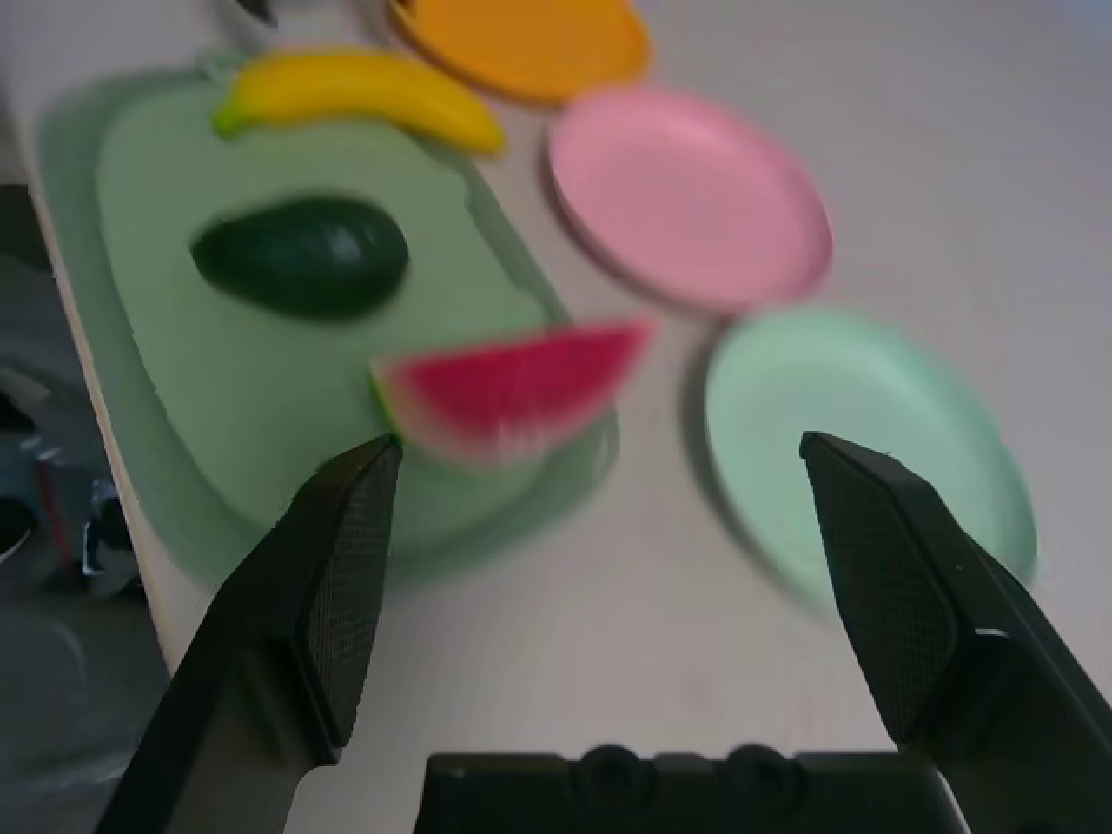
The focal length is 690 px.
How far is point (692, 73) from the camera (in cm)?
53.1
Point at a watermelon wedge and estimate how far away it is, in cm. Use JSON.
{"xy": [483, 407], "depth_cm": 32.1}
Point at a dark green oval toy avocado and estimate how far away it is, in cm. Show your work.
Position in the image: (310, 256)
Opposite edges: (193, 257), (407, 257)
Apparent span = 407 − 193 = 214 px
Physical span ≈ 9.8 cm
Distance from the camera = focal length × physical span / apparent span = 690 × 9.8 / 214 = 31.6 cm
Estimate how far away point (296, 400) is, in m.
0.30
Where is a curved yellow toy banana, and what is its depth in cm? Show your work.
Position in the image: (287, 87)
Opposite edges: (233, 88), (483, 105)
Apparent span = √((483 − 233)² + (105 − 88)²) = 251 px
Physical span ≈ 13.9 cm
Distance from the camera = focal length × physical span / apparent span = 690 × 13.9 / 251 = 38.2 cm
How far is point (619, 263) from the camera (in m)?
0.40
